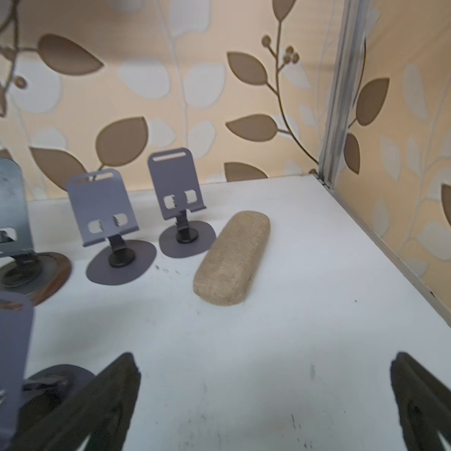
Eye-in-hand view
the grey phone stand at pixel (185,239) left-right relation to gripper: Left.
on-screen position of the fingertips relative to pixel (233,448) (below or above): Above.
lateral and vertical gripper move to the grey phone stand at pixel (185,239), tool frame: Left by 116 millimeters / down by 104 millimeters.
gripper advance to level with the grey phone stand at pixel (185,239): 270 millimeters.
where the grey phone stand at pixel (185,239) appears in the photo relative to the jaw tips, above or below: Above.
